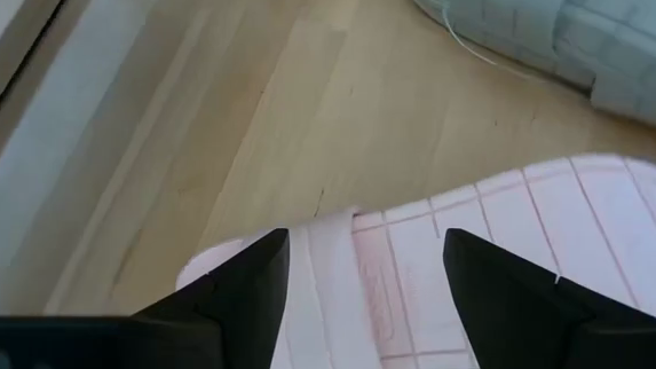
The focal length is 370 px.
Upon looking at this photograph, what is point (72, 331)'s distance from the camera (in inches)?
1.39

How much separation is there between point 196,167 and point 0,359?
0.851 feet

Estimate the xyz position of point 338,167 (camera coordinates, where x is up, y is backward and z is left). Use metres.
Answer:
(0.012, -0.269, -0.007)

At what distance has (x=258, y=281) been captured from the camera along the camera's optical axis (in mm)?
75

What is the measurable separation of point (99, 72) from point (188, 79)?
3.43 inches

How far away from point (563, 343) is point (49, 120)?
383 mm

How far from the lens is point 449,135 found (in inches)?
10.49

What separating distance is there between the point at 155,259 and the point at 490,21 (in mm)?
288

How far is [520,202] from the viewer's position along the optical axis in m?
0.184

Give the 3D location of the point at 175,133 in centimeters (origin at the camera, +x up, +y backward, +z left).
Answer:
(4.1, -29.4, 12.2)

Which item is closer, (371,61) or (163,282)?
(163,282)

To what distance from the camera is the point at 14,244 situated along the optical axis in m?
0.279

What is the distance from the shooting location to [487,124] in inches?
10.46

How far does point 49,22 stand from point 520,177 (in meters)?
0.430

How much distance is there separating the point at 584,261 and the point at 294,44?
0.828 feet

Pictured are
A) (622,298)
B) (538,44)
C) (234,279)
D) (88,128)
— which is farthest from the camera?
(88,128)

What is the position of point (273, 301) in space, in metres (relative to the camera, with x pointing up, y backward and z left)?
(-0.026, -0.084, 0.012)

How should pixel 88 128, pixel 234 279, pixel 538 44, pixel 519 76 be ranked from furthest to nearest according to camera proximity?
pixel 88 128 → pixel 519 76 → pixel 538 44 → pixel 234 279

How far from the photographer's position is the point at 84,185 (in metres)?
0.289

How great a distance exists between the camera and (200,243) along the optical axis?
10.34 inches

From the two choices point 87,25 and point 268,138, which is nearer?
point 268,138

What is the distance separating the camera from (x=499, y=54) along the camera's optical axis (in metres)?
0.281

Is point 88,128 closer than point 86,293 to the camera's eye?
No
